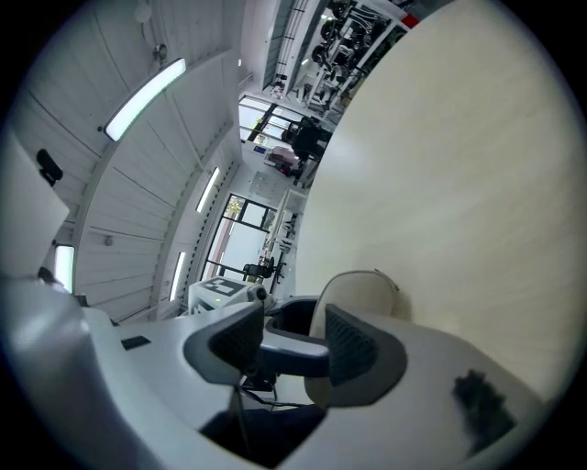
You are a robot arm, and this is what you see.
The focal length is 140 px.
Q: Is the separation between the spot at pixel (185, 307) and the camera under 5.6 m?
[1] Yes [2] No
A: [1]
Q: Is the separation between the spot at pixel (204, 272) and the camera under 3 m?
[1] No [2] Yes
A: [1]
Q: Is the separation between the spot at pixel (172, 204) and the camera under 1.1 m?
[1] No [2] Yes
A: [1]
Q: Is the separation between the spot at pixel (247, 271) and the camera under 2 m?
[1] Yes [2] No
A: [2]
Q: Is the separation between the spot at pixel (257, 238) and the camera under 10 m?
[1] Yes [2] No
A: [1]
Q: Is the separation between the spot at pixel (234, 121) and the camera under 6 m?
[1] Yes [2] No
A: [1]
Q: How far apart are the spot at pixel (247, 271) and the spot at pixel (257, 238) in real space, point to point?
[1] 0.86 m [2] 1.45 m [3] 0.31 m [4] 0.51 m
A: [2]
Q: I'd like the distance from the camera to the spot at pixel (187, 248).
[1] 3.44 m [2] 7.29 m
A: [1]
